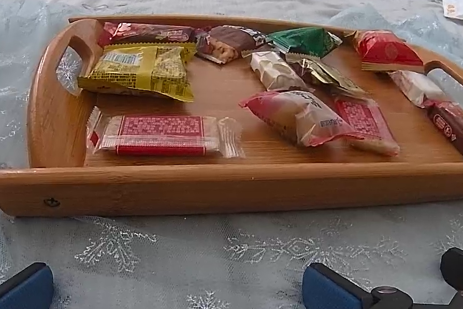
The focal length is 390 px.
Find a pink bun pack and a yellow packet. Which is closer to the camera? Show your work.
Pink bun pack: pixel (297, 114), depth: about 21.3 cm
Yellow packet: pixel (139, 70), depth: about 25.5 cm
Depths: 21.3 < 25.5
Closer to the camera: pink bun pack
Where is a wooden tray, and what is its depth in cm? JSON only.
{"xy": [235, 187], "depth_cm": 17.4}
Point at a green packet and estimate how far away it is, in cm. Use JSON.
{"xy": [305, 40], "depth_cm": 32.6}
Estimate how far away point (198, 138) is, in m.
0.21
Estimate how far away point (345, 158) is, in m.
0.22
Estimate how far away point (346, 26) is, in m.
0.43
